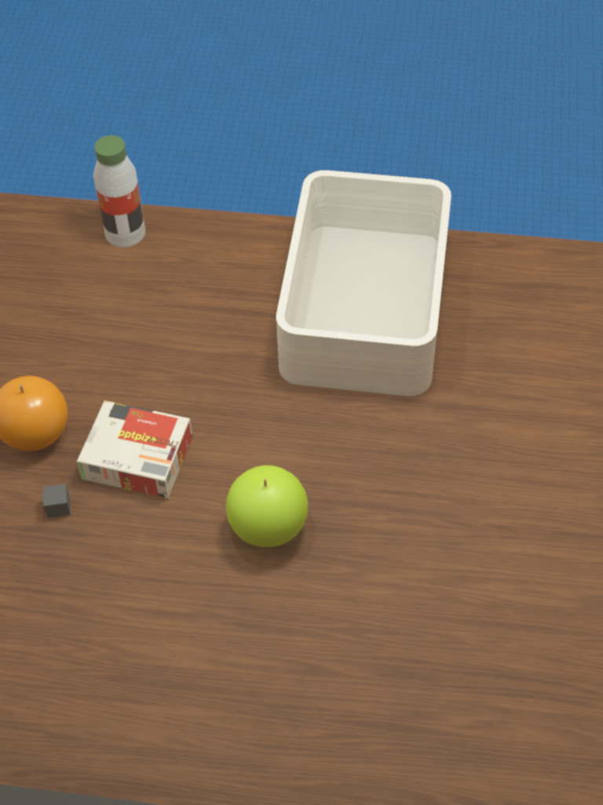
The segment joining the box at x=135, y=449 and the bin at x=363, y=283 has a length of 0.310 m.
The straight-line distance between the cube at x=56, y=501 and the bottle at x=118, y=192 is 0.336 m.
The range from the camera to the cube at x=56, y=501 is 1.134 m.
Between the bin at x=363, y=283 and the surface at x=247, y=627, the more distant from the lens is the bin at x=363, y=283.
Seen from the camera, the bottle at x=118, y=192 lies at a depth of 1.286 m.
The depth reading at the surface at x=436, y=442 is 1.191 m.
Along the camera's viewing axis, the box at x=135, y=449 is 1.155 m out.
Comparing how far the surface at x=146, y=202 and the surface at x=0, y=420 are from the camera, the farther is the surface at x=146, y=202.
